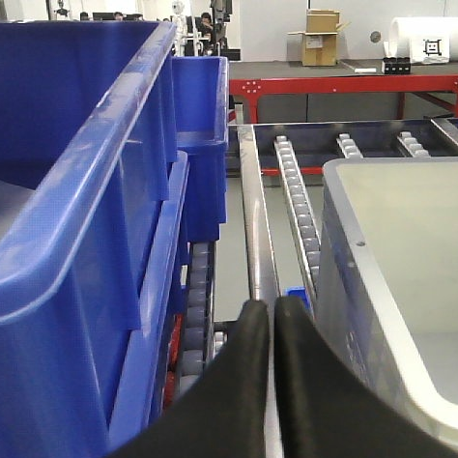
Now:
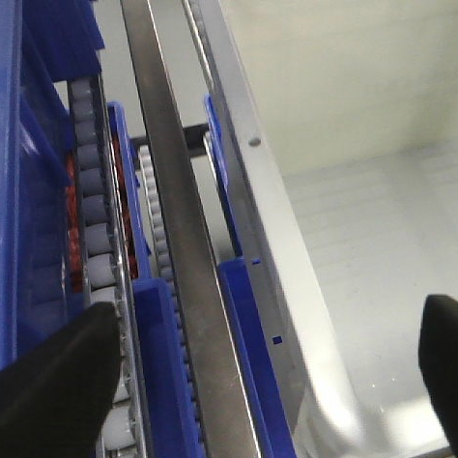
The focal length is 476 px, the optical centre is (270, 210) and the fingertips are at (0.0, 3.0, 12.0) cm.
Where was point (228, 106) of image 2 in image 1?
[342, 223]
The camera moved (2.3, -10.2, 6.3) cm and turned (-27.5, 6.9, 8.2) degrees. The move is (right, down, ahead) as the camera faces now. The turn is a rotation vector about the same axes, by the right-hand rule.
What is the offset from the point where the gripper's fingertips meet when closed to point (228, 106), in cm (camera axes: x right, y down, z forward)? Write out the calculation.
Same point in image 1: (342, 223)
Lens distortion: small
Without the rotation = (342, 223) rotated by (27.5, -6.9, -8.2) degrees = (272, -27)
Disparity in y = -27 - 106 = -133 px
Pixels from centre = -27 - 210 = -237 px
Depth = (focal length * move down - pixels from centre * move ahead) / disparity = (476 * (-10.2) - (-237) * 6.3) / (-133) = (-4855.2 - (-1493.1)) / (-133) = -3362.1 / (-133) = 25.3 cm
Right of the camera = (x - centre x) * depth / focal length = (228 - 270) * 25.3 / 476 = -2.2 cm
Down from the camera = (y - centre y) * depth / focal length = (106 - 210) * 25.3 / 476 = -5.5 cm
Offset = (right, down, depth) - fingertips = (-2.2, -5.5, 25.3) - (0.0, 3.0, 12.0) = (-2.2, -8.5, 13.3) cm
Is that point where the fingertips would close? no
